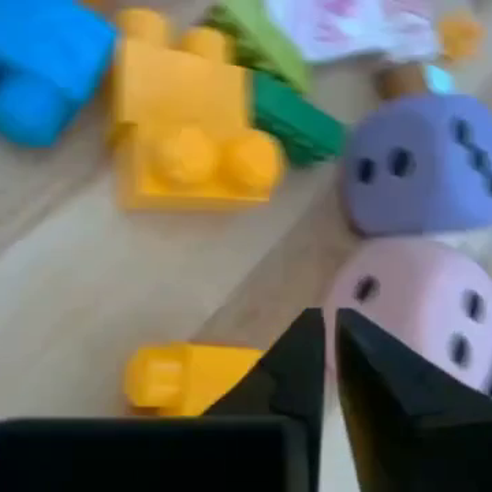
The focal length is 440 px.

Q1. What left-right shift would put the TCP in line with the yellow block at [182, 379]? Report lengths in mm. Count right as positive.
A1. -58

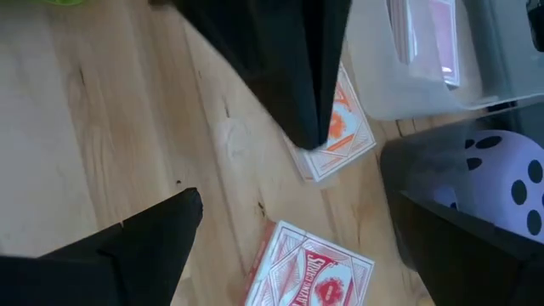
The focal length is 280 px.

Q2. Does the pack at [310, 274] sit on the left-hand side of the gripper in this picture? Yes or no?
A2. No

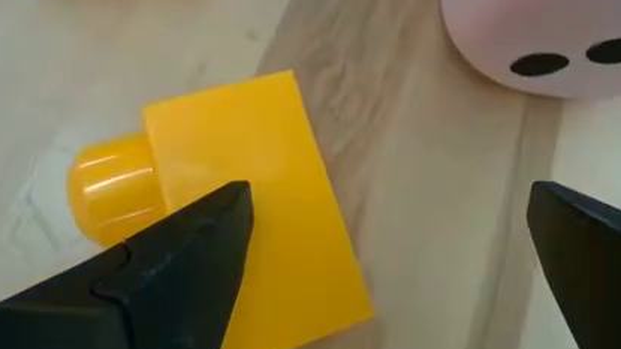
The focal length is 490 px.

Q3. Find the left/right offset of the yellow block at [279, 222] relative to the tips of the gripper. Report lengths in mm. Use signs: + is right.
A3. -27

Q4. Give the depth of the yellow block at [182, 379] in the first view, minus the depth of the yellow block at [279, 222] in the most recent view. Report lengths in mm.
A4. 80

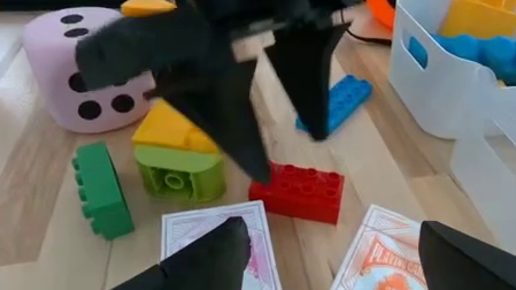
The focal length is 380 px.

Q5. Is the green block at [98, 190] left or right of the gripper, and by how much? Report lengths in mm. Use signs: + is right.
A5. -137

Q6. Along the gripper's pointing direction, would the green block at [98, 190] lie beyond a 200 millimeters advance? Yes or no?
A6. No

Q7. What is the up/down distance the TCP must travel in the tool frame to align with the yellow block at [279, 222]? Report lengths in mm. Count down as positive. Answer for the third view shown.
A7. +5

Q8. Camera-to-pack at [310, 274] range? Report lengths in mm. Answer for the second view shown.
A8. 192

